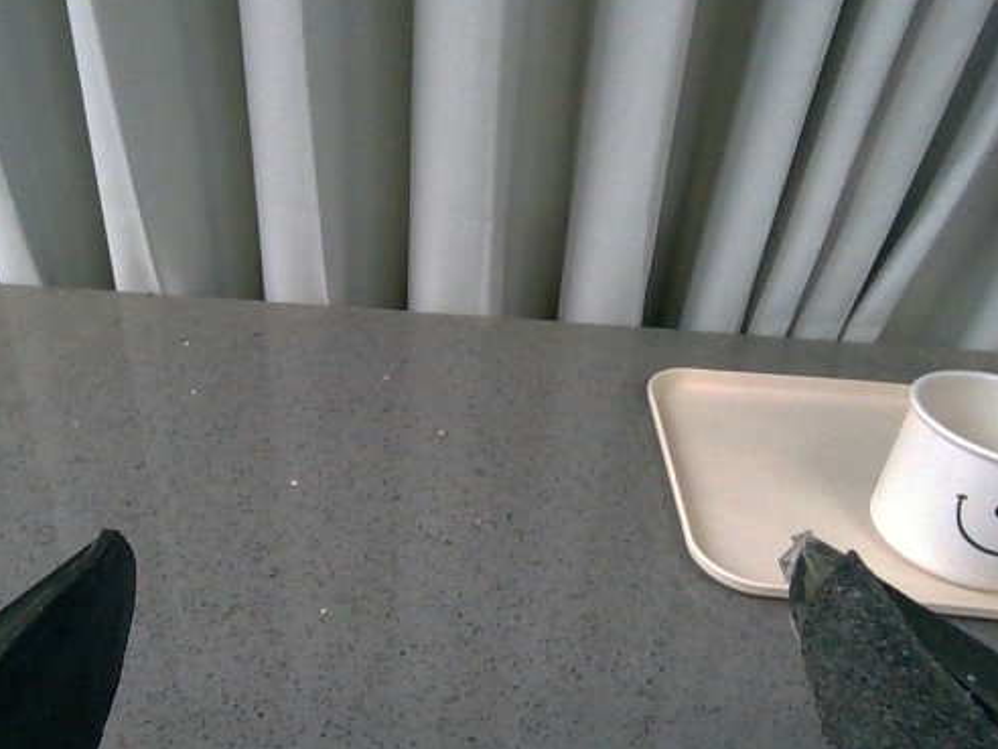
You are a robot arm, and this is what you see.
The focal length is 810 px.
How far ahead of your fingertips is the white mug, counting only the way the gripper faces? Approx. 9.6 inches
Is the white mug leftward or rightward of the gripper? Right
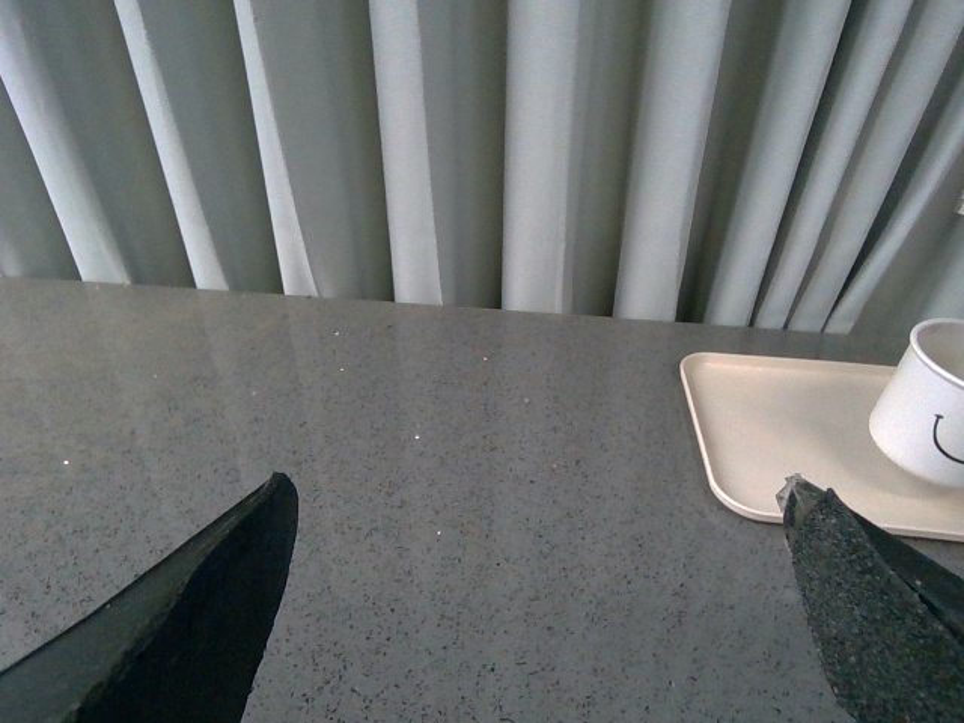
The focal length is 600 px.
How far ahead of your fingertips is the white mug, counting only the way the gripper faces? Approx. 9.5 inches
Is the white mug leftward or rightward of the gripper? Right
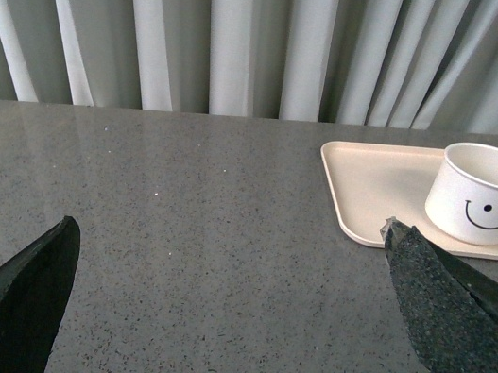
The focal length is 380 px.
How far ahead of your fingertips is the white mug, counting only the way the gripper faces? Approx. 9.5 inches
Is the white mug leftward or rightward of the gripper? Right
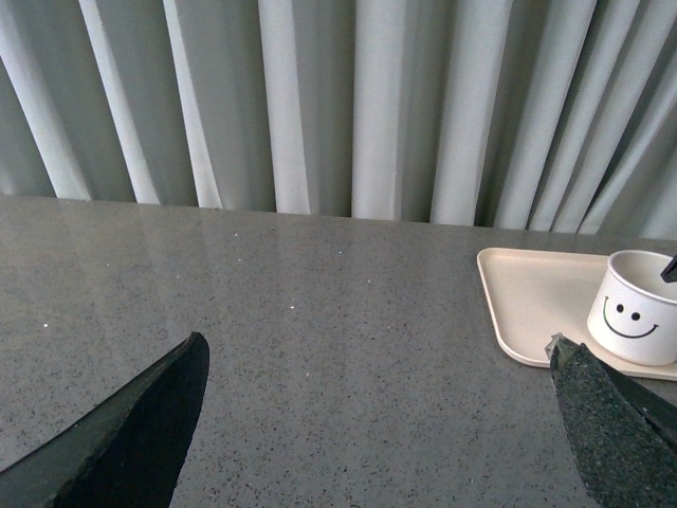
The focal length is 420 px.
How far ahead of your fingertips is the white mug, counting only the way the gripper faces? Approx. 9.6 inches
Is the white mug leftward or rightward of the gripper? Right
